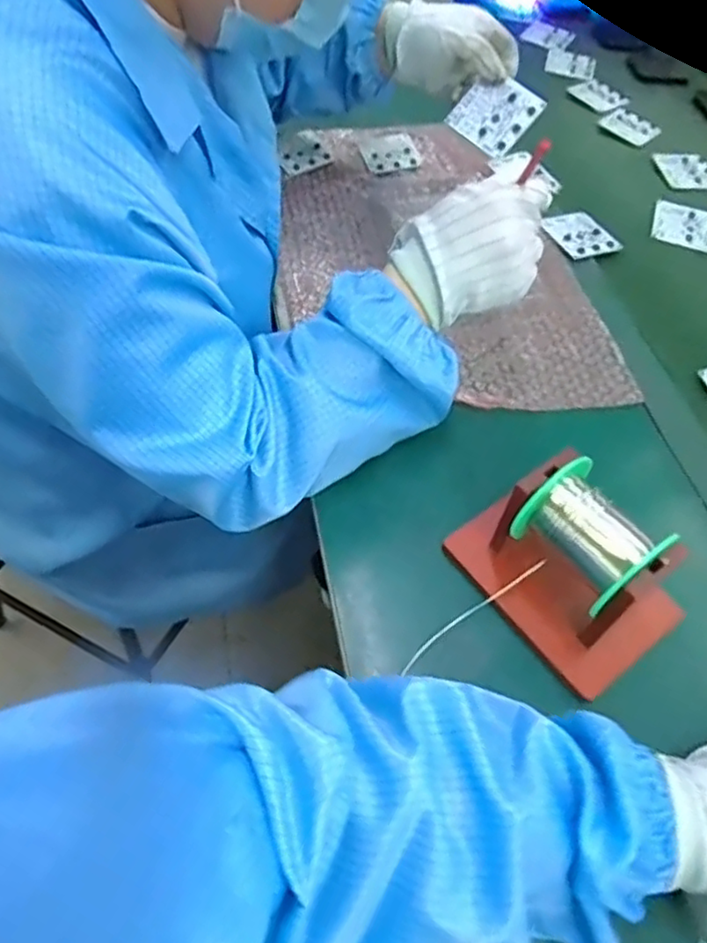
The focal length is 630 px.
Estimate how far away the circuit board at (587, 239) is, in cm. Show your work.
Endpoints: (542, 222), (622, 248)
True size ≈ 9.1 cm
Size in pixels = √((622 − 542)² + (248 − 222)²) = 84 px
Depth = focal length × true size / size in pixels = 630 × 9.1 / 84 = 68.2 cm
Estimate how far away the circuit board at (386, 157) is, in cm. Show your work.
Endpoints: (362, 159), (416, 148)
True size ≈ 6.7 cm
Size in pixels = √((416 − 362)² + (159 − 148)²) = 55 px
Depth = focal length × true size / size in pixels = 630 × 6.7 / 55 = 76.7 cm
